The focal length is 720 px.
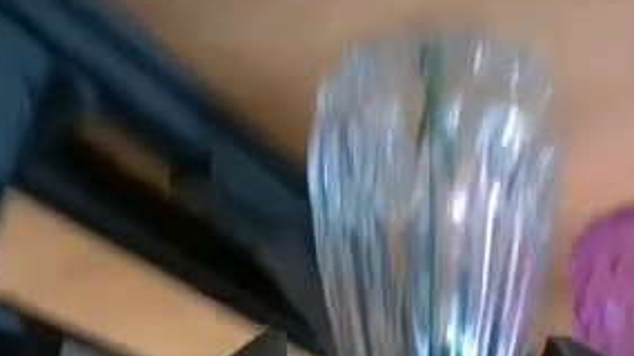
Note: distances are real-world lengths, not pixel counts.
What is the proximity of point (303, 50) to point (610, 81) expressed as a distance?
89 mm

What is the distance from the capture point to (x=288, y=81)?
0.222 m

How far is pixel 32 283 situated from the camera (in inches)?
13.75

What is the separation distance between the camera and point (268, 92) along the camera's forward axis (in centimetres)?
22.7

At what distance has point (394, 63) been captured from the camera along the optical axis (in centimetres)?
18.6

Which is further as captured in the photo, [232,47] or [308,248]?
[308,248]

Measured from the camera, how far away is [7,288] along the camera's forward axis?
0.357 metres

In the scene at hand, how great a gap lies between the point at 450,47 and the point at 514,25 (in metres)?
0.021

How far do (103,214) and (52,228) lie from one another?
0.068 m

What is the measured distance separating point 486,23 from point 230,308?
0.515 ft

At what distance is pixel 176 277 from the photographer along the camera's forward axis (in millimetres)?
272

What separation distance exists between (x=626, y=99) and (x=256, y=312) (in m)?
0.161

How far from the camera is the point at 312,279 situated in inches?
10.28

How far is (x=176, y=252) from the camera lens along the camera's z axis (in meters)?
0.261

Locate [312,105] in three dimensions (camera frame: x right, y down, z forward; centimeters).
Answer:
(-0.1, -2.2, 22.9)

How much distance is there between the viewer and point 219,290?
0.279m

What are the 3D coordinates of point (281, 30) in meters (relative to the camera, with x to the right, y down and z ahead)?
(-0.010, -0.041, 0.205)

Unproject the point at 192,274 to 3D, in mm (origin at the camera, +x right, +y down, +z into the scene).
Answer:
(-46, 37, 270)

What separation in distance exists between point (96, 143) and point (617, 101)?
6.29 inches

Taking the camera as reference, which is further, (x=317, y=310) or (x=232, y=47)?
(x=317, y=310)
